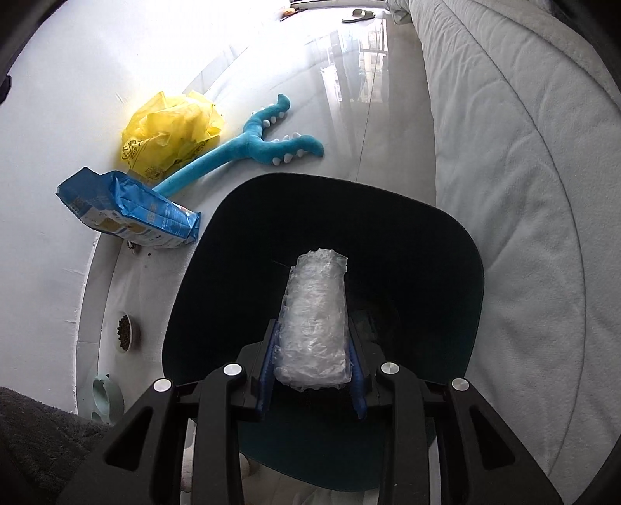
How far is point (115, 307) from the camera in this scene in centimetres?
54.4

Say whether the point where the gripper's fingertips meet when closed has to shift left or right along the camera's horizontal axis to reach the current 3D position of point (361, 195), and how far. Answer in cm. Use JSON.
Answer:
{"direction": "right", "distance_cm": 3.7}

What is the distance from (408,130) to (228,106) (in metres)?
0.613

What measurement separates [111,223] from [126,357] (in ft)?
1.275

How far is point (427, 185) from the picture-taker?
17.82 inches

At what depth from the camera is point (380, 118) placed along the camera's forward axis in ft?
1.744

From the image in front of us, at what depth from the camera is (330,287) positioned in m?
0.106

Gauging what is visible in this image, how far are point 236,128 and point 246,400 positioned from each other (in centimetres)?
74.7

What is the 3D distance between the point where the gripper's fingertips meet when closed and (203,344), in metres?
0.135

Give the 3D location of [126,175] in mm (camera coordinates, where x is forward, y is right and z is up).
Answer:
(312, -330, 155)

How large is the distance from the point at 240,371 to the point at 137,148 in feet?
2.374

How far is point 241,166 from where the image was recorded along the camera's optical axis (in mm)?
568

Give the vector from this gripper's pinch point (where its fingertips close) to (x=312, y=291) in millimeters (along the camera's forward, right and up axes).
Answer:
(-23, 0, 23)

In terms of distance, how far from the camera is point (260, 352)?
89mm

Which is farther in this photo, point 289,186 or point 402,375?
point 289,186

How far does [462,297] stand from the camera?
0.147 meters

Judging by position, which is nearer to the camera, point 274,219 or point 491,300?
point 491,300

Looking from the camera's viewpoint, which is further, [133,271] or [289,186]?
[133,271]

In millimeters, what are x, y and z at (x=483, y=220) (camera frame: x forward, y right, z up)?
(128, 117, 28)

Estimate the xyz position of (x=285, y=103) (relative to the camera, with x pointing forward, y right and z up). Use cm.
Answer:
(57.3, -7.2, 45.6)

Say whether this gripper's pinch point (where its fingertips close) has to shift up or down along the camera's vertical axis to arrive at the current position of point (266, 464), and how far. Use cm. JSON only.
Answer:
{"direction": "down", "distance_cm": 11.1}

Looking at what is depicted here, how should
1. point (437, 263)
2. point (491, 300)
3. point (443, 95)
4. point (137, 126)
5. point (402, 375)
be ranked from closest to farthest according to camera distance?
point (402, 375)
point (491, 300)
point (437, 263)
point (443, 95)
point (137, 126)

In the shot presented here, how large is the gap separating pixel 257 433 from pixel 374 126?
0.648m

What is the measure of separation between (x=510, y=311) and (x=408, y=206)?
4.00 inches

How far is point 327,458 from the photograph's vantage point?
148mm

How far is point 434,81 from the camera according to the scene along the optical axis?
232 millimetres

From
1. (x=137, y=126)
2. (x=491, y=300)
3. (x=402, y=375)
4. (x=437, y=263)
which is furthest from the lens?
(x=137, y=126)
